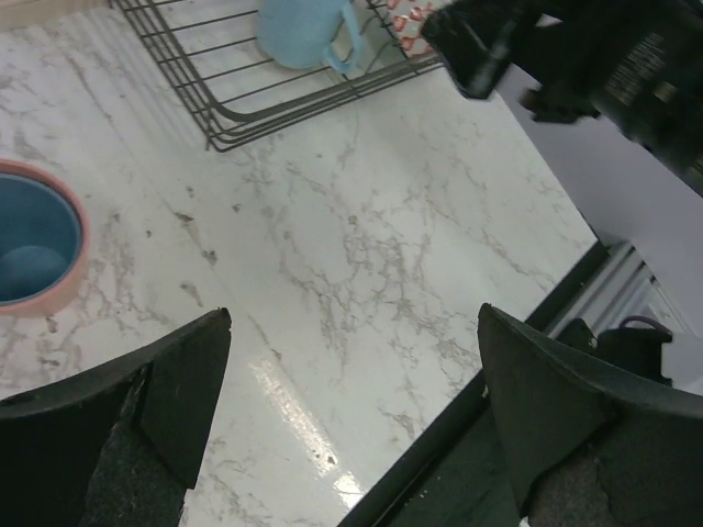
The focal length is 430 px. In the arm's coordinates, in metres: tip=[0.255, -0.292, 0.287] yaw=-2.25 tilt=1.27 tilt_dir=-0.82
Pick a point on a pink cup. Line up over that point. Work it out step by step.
Pink cup: pixel (28, 247)
Going straight down, the gripper lands at: (228, 385)
Gap right in the picture ≈ -0.167 m
Gap up in the picture ≈ 0.097 m
Picture right, in the arm's axes = (cos(yaw), sin(yaw)) = (cos(-2.25), sin(-2.25)) = (-0.628, -0.778)
Picture up, in the arm's axes = (-sin(yaw), cos(yaw)) = (0.778, -0.628)
Move = gap right × picture right + gap up × picture up = -0.167 × (-0.628, -0.778) + 0.097 × (0.778, -0.628) = (0.180, 0.069) m
Target = tip + move = (0.255, -0.292) + (0.180, 0.069) = (0.435, -0.223) m
Distance to move = √(0.180² + 0.069²) = 0.193 m
Lined up before moving (within 0.02 m)? 0.193 ≥ 0.02, so no
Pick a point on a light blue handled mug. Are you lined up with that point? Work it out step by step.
Light blue handled mug: pixel (298, 33)
Going straight down, the gripper lands at: (228, 385)
Gap right in the picture ≈ 0.020 m
Gap up in the picture ≈ 0.340 m
Picture right, in the arm's axes = (cos(yaw), sin(yaw)) = (cos(-2.25), sin(-2.25)) = (-0.628, -0.778)
Picture up, in the arm's axes = (-sin(yaw), cos(yaw)) = (0.778, -0.628)
Move = gap right × picture right + gap up × picture up = 0.020 × (-0.628, -0.778) + 0.340 × (0.778, -0.628) = (0.252, -0.229) m
Target = tip + move = (0.255, -0.292) + (0.252, -0.229) = (0.507, -0.521) m
Distance to move = √(0.252² + (-0.229)²) = 0.341 m
Lined up (within 0.02 m)? 0.341 ≥ 0.02, so no
